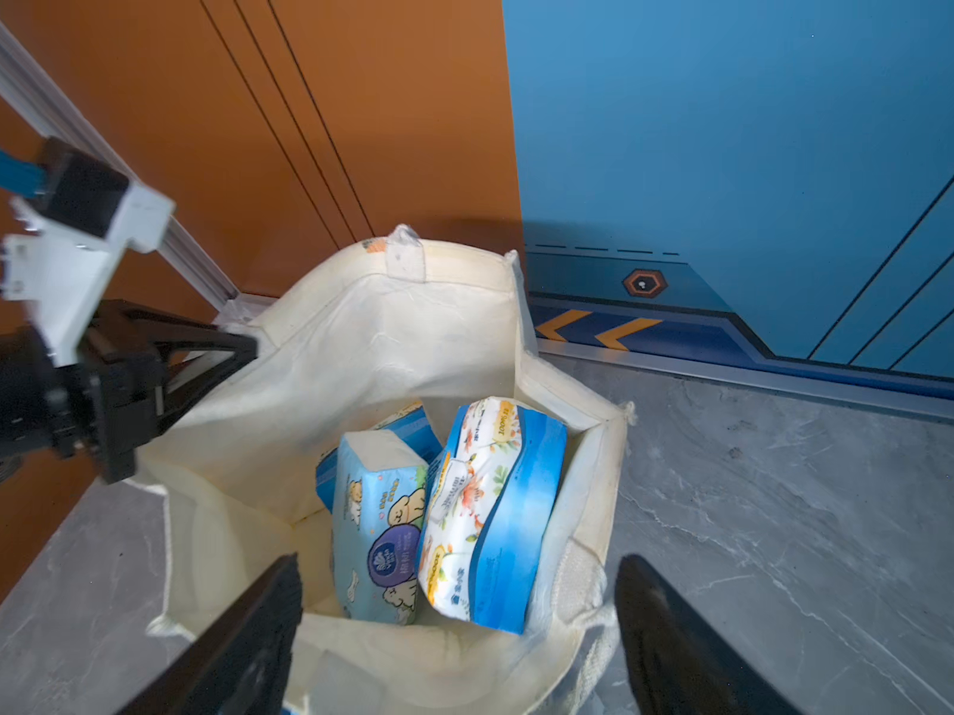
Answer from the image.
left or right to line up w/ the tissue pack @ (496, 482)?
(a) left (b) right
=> (b)
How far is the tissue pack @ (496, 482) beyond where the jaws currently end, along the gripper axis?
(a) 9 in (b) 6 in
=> (b)
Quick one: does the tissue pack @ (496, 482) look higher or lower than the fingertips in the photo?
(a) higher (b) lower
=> (a)
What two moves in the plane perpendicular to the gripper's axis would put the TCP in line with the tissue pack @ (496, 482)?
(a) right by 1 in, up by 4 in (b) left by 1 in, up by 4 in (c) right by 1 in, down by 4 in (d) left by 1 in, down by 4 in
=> (c)
